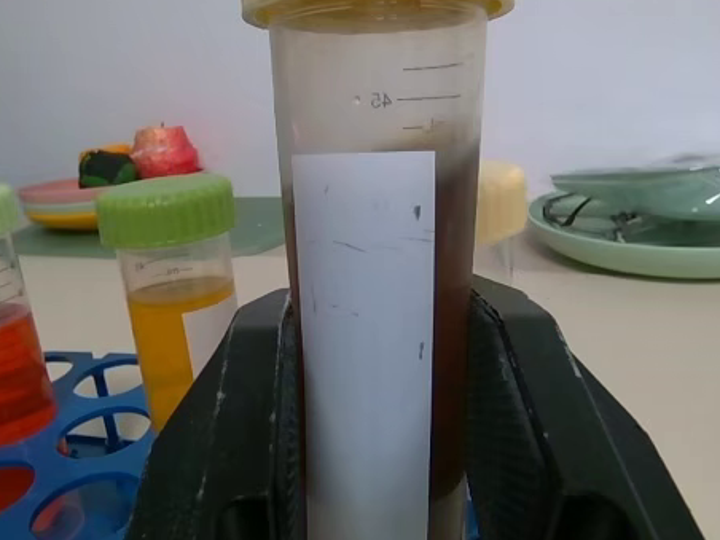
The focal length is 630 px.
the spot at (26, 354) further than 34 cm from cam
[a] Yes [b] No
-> b
